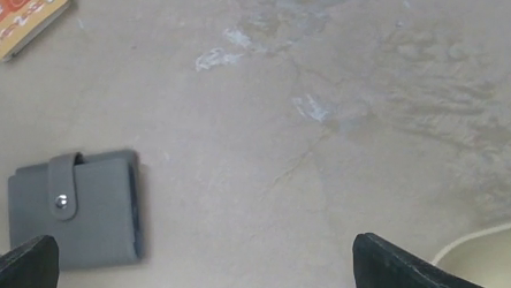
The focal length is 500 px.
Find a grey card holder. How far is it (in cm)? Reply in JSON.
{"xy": [73, 201], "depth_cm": 37.0}
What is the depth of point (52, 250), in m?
0.145
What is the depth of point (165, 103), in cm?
35.4
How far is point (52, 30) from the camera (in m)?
0.392
